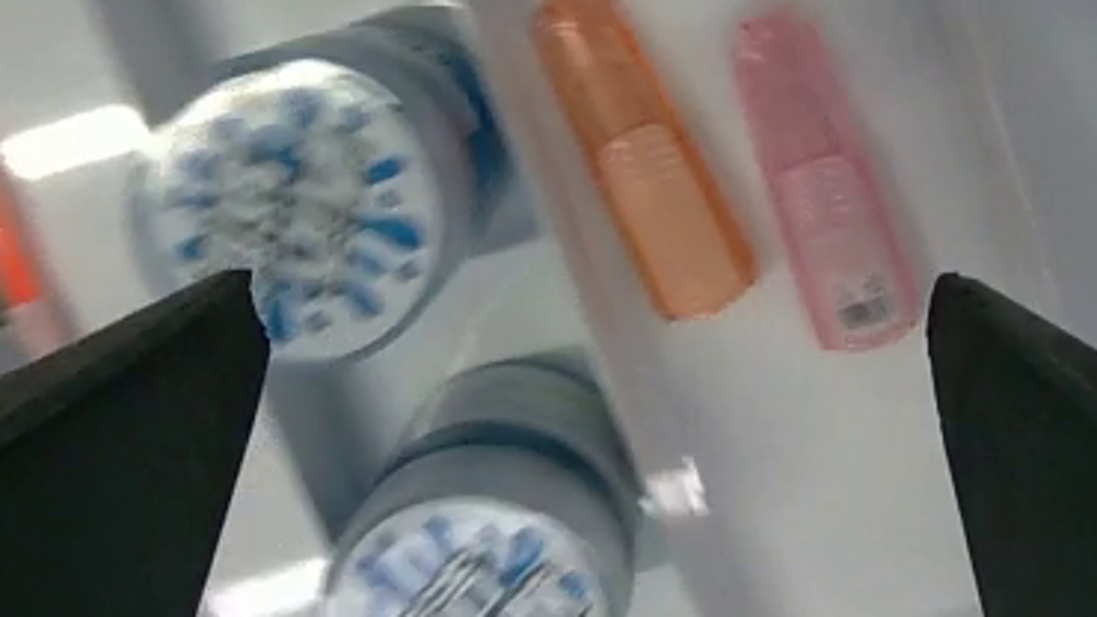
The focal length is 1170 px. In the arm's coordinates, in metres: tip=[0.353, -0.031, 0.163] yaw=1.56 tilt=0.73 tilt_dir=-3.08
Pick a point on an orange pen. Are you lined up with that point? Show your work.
Orange pen: pixel (686, 241)
Going straight down, the gripper lands at: (653, 154)
Offset right in the image: about 0.008 m
Offset up in the image: about -0.021 m
Image right, in the arm's axes = (cos(yaw), sin(yaw)) = (cos(1.56), sin(1.56)) = (0.011, 1.000)
Image up, in the arm's axes = (-sin(yaw), cos(yaw)) = (-1.000, 0.011)
Move = offset right * image right + offset up * image up = 0.008 * (0.011, 1.000) + (-0.021) * (-1.000, 0.011) = (0.021, 0.008) m
Target = tip + move = (0.353, -0.031) + (0.021, 0.008) = (0.374, -0.023) m
Length of the move = sqrt(0.021^2 + 0.008^2) = 0.022 m
Lined up (within 0.02 m)? 0.022 >= 0.02, so no
